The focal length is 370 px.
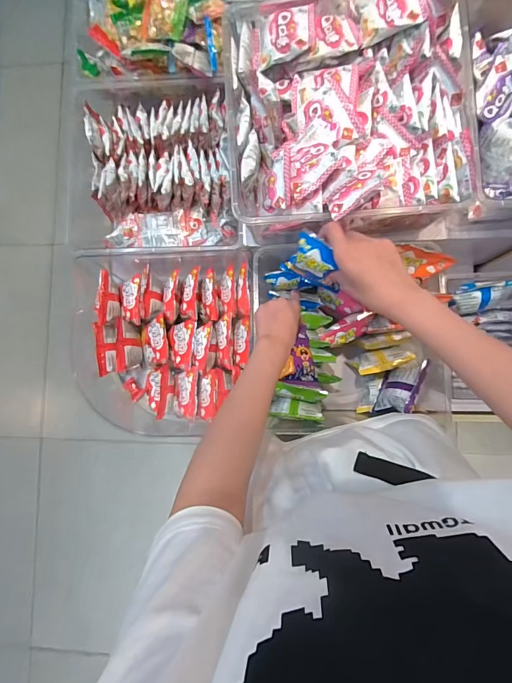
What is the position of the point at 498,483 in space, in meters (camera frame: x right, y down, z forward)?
(0.186, 0.108, 0.281)

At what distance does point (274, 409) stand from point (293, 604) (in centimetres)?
42.8

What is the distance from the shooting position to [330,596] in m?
0.20

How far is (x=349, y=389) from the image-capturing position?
71.9 cm

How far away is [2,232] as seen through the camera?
1.66 meters

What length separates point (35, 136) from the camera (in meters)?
1.62

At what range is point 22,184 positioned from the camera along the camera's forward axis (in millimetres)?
1656

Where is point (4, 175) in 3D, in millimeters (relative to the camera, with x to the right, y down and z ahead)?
(-1125, -743, 1644)

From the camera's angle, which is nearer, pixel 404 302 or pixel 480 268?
pixel 404 302

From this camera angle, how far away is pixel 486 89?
481mm

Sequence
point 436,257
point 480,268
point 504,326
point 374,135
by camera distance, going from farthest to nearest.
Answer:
point 480,268 → point 504,326 → point 436,257 → point 374,135

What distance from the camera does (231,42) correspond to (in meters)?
0.49

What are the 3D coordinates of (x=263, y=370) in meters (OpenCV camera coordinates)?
(0.009, 0.037, 0.474)

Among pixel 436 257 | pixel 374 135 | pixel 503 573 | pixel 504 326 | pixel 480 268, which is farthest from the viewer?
pixel 480 268

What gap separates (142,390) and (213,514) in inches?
18.74

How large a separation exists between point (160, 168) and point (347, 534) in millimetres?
635

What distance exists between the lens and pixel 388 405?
60.7cm

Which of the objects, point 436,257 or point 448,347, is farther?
point 436,257

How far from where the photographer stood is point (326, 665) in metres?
0.17

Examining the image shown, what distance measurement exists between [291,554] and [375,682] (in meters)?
0.10

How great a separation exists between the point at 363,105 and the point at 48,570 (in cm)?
205.9

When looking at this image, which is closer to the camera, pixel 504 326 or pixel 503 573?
pixel 503 573

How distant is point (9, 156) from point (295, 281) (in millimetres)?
1673
